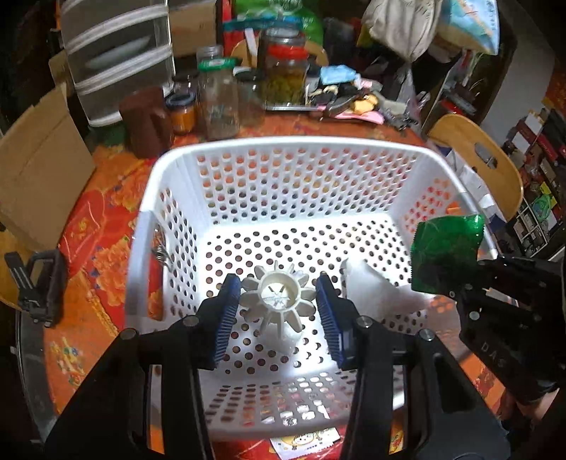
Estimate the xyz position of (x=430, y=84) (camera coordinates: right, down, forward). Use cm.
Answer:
(66.0, -59.5, 61.5)

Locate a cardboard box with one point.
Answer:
(31,169)

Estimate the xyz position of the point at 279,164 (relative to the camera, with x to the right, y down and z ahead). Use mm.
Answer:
(3, -57, 205)

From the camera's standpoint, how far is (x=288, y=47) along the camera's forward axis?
336mm

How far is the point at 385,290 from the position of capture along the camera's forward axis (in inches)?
8.76

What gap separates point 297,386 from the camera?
14.1 cm

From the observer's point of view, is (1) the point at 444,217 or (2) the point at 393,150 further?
(2) the point at 393,150

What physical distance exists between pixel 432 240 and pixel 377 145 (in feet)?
0.366

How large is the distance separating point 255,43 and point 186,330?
3.026 ft

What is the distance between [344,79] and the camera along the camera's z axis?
425mm

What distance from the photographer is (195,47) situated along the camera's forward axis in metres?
0.557

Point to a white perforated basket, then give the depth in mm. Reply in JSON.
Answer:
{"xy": [169, 226], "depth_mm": 169}

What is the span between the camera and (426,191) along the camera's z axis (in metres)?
0.224

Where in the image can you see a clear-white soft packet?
(374, 294)

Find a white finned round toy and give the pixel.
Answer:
(279, 291)

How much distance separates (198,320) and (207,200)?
0.530ft

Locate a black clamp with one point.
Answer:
(42, 282)

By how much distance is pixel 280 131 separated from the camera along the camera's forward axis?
40.3 centimetres

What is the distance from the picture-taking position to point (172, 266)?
161mm

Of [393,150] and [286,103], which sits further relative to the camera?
[286,103]

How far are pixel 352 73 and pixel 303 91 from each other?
0.501ft

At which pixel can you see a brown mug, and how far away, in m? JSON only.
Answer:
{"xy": [147, 120], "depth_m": 0.281}

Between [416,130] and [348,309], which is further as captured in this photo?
[416,130]
